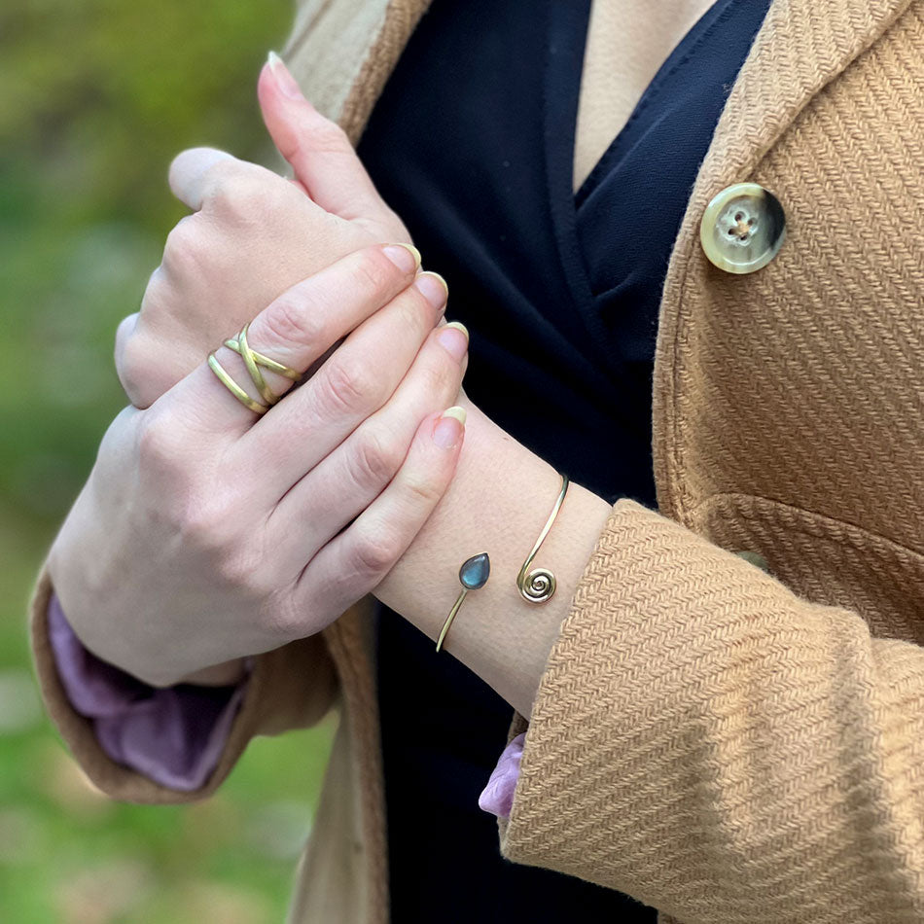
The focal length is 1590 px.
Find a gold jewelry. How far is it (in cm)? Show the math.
Pixel: (541, 576)
Endpoints: (530, 602), (563, 475)
Size in pixels = sqrt((563 - 530)^2 + (602 - 475)^2) = 131 px
Physical size ≈ 3.3 cm
Distance = focal length * physical size / size in pixels = 1590 * 3.3 / 131 = 40.1 cm
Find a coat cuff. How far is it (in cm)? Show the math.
Pixel: (624, 703)
Endpoints: (572, 872), (680, 525)
Size in pixels = sqrt((680 - 572)^2 + (872 - 525)^2) = 363 px
Physical size ≈ 8.8 cm
Distance = focal length * physical size / size in pixels = 1590 * 8.8 / 363 = 38.5 cm
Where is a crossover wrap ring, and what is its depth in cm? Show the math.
Pixel: (254, 373)
Endpoints: (225, 345), (278, 398)
Size in pixels = sqrt((278 - 225)^2 + (398 - 345)^2) = 75 px
Physical size ≈ 1.9 cm
Distance = focal length * physical size / size in pixels = 1590 * 1.9 / 75 = 40.3 cm
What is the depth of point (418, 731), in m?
0.498
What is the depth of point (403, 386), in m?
0.406
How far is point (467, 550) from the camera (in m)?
0.403
